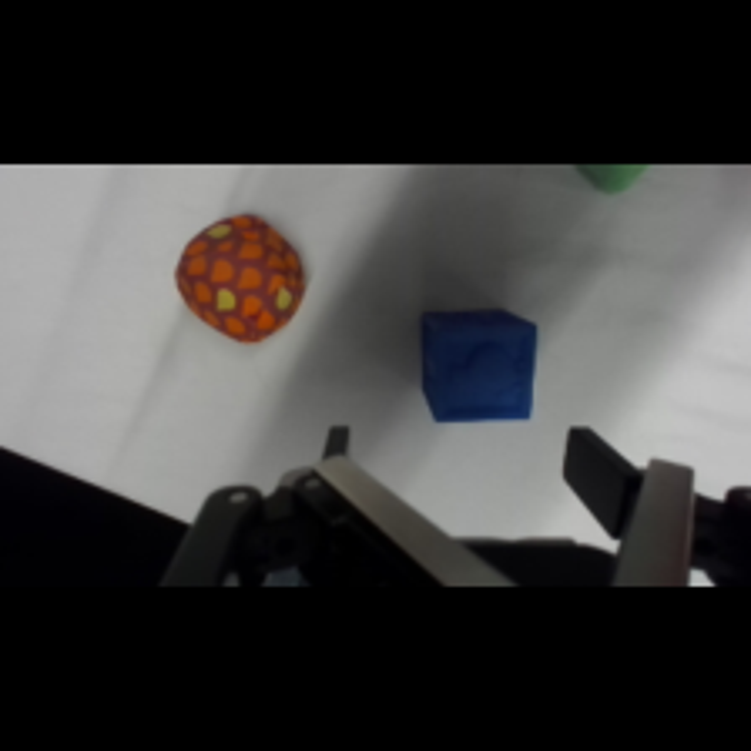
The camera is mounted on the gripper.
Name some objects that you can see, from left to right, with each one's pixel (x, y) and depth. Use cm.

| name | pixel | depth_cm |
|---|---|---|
| orange patterned ball | [243, 279] | 20.5 |
| blue cube block | [477, 367] | 22.8 |

